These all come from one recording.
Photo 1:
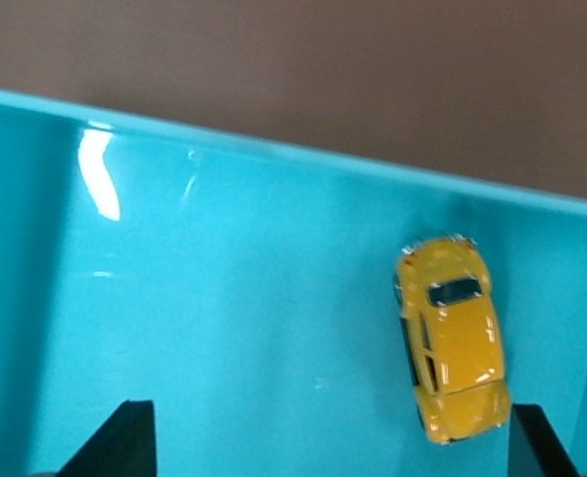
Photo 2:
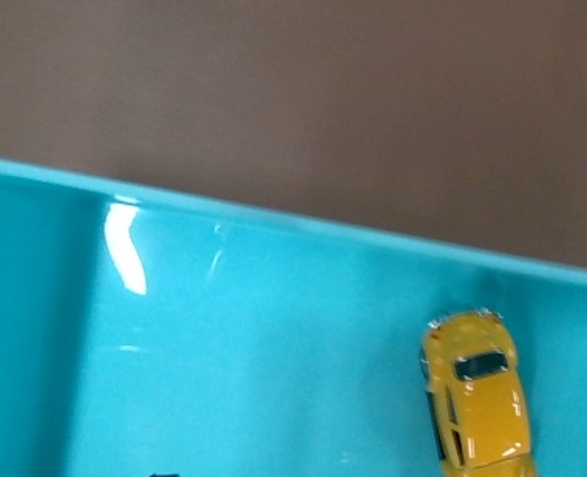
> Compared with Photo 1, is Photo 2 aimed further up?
yes
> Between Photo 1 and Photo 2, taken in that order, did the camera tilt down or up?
up
